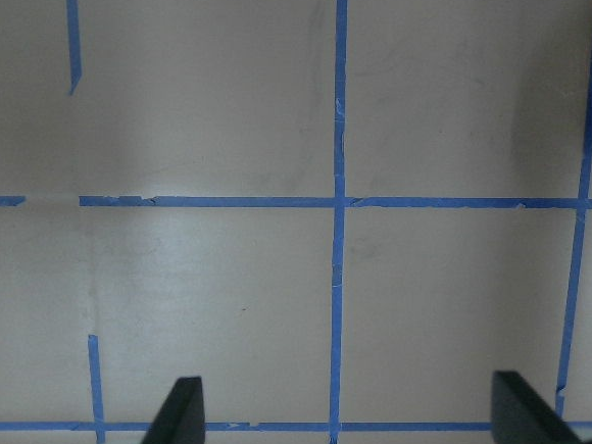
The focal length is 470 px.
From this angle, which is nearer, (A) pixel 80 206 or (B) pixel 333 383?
(A) pixel 80 206

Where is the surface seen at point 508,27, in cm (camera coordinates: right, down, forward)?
(19.4, -17.8, 42.4)

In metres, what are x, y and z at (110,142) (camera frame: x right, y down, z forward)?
(-0.174, -0.075, 0.451)

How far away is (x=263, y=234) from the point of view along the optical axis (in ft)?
1.525

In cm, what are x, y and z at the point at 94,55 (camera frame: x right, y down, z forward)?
(-18.4, -15.2, 43.6)

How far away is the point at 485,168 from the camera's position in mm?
449

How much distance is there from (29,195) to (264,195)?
0.742ft

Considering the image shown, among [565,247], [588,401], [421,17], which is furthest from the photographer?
[588,401]

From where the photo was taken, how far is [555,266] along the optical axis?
1.531 feet

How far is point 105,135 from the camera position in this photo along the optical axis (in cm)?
44.9

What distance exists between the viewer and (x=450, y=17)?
1.388ft

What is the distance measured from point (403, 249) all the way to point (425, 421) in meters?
0.189

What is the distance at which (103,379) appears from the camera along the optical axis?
49.7 centimetres

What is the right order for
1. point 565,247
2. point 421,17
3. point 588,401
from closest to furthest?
point 421,17, point 565,247, point 588,401

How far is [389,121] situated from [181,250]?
23.6 centimetres

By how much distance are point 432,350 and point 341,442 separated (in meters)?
0.139

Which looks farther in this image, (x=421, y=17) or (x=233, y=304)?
(x=233, y=304)

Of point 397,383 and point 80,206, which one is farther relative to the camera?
point 397,383

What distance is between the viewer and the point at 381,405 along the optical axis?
0.498 metres

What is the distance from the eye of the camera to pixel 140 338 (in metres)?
0.488

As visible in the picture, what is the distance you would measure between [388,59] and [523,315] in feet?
0.945

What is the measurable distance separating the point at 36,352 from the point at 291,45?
1.306 ft

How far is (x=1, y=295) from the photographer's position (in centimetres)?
48.2
